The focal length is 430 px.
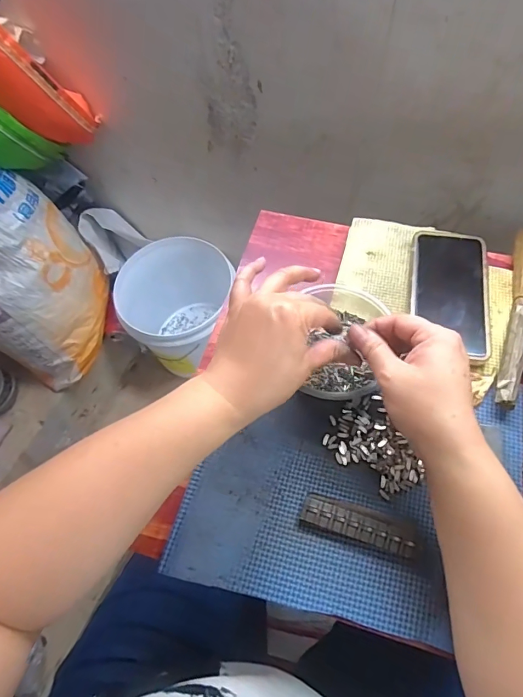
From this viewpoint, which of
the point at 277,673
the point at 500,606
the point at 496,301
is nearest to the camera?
the point at 500,606

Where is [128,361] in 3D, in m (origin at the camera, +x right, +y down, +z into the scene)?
(-0.339, 0.034, 1.112)

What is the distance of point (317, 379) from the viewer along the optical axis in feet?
1.29

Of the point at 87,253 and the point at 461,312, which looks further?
the point at 87,253

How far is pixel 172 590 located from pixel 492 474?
0.36m

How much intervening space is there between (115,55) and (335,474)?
75.4 centimetres

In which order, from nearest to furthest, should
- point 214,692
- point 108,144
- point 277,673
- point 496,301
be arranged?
1. point 214,692
2. point 277,673
3. point 496,301
4. point 108,144

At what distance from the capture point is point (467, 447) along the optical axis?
273 millimetres

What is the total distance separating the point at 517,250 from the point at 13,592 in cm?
54.3

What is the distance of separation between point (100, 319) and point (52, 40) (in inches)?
20.17

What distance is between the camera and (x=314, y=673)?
49.8 centimetres

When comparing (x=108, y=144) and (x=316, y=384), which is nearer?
(x=316, y=384)

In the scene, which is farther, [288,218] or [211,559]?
[288,218]

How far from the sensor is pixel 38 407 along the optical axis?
3.314 feet

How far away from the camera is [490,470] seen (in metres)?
0.27

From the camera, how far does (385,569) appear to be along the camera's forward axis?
342mm

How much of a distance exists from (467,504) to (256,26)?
0.60m

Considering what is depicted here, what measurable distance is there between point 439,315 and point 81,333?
2.505 feet

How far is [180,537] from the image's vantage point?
14.20 inches

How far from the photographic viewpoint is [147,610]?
1.488 feet

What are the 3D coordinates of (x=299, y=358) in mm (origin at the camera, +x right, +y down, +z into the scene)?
(27, 7, 310)

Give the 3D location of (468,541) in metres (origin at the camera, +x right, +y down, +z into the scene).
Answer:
(0.136, 0.127, 0.280)

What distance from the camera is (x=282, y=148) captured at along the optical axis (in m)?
0.70
